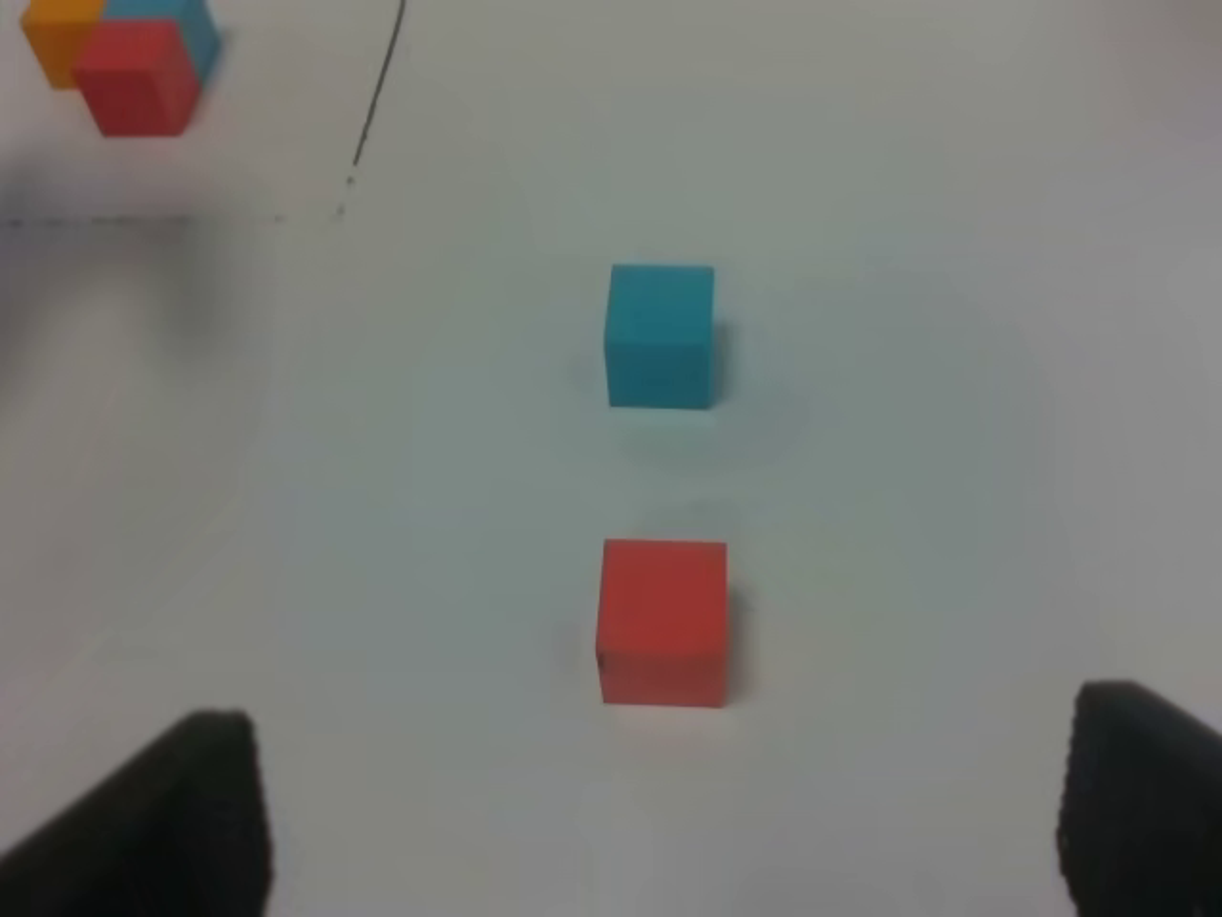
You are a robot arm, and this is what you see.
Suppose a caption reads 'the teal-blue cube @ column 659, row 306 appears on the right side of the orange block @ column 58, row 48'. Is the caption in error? no
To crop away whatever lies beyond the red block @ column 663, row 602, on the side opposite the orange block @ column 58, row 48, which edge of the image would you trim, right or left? right
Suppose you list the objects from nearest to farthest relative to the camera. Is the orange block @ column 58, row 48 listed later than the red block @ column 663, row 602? yes
